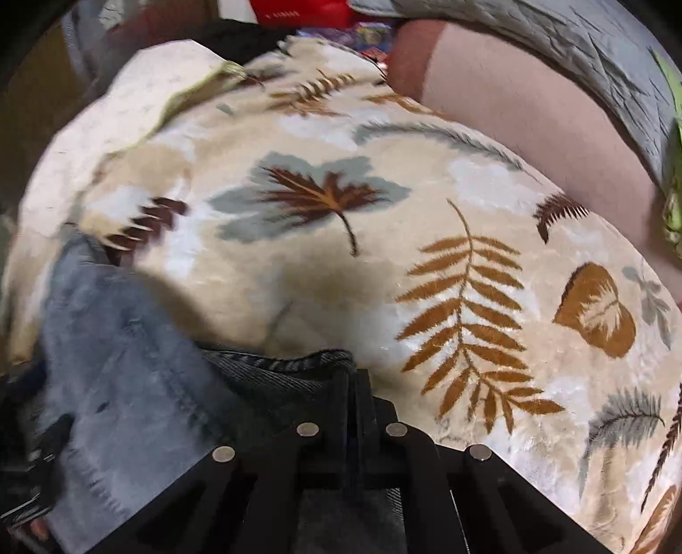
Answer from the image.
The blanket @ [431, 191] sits 232 mm from the camera.
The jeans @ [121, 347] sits 121 mm from the camera.
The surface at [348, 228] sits 202 mm from the camera.
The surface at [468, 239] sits 207 mm from the camera.
